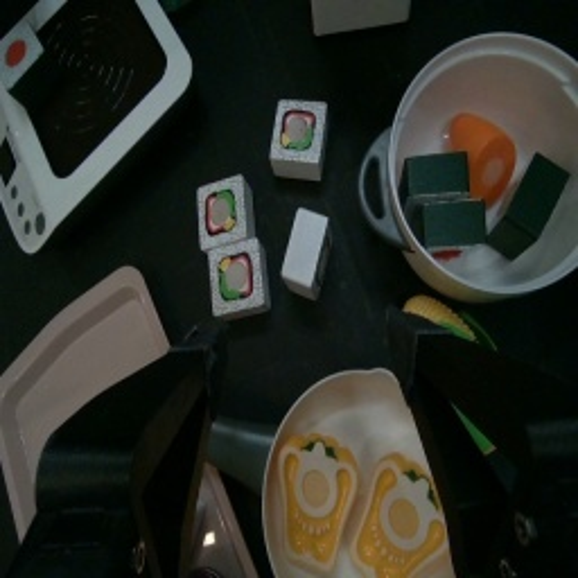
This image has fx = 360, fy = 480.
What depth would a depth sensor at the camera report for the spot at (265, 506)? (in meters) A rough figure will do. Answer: Maybe 0.20 metres.
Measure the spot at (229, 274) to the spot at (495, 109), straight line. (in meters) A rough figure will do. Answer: Around 0.19 metres.
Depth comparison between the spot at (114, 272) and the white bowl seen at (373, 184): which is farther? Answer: The spot at (114, 272), it's more distant.
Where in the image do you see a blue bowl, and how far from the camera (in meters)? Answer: I don't see a blue bowl.
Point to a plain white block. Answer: (308, 251)
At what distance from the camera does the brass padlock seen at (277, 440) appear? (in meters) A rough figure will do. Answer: I don't see a brass padlock.
